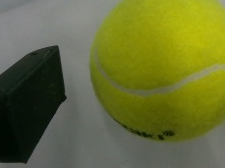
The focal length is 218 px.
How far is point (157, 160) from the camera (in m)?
0.125
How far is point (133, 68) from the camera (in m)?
0.069
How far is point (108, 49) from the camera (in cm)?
7.5
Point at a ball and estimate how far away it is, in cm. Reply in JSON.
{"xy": [170, 60], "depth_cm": 6.6}
